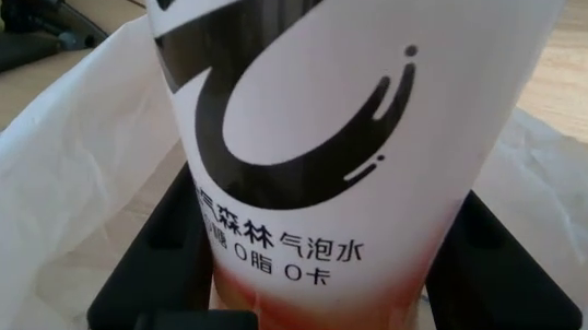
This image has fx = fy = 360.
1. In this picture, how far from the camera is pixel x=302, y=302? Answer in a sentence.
I'd estimate 7.6 centimeters.
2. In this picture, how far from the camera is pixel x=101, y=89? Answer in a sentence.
I'd estimate 14.9 centimeters.
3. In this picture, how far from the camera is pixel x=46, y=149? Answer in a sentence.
I'd estimate 13.3 centimeters.
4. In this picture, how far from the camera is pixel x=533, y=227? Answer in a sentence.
I'd estimate 17.0 centimeters.
